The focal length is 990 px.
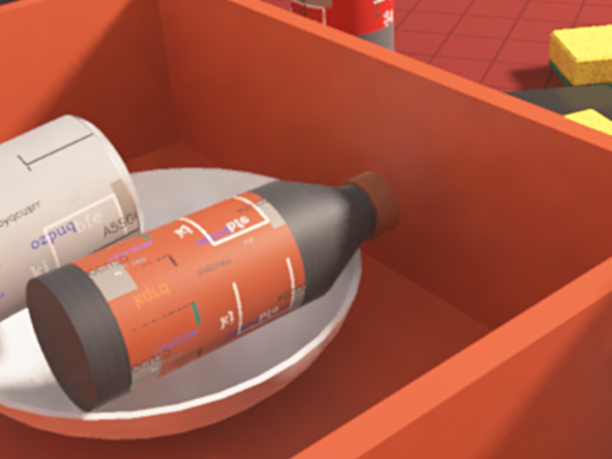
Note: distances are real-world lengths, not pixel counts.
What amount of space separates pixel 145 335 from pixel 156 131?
30.3 cm

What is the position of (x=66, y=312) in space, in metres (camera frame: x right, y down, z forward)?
(-0.086, 0.030, 0.355)

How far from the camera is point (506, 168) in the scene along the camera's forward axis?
42.1cm

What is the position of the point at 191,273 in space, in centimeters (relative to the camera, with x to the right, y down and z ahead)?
(-4.4, 1.7, 37.8)

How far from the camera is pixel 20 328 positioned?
0.474 m

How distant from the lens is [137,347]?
1.196 ft

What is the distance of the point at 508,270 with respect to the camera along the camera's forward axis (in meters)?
0.445

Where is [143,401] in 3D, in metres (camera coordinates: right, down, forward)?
(-0.072, 0.076, 0.439)

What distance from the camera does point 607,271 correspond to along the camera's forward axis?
30.6 cm

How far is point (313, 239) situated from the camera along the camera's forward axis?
0.407m

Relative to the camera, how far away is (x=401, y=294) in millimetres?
500

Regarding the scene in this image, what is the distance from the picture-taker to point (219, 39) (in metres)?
0.570

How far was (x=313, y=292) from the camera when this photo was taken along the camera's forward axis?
41.6 centimetres
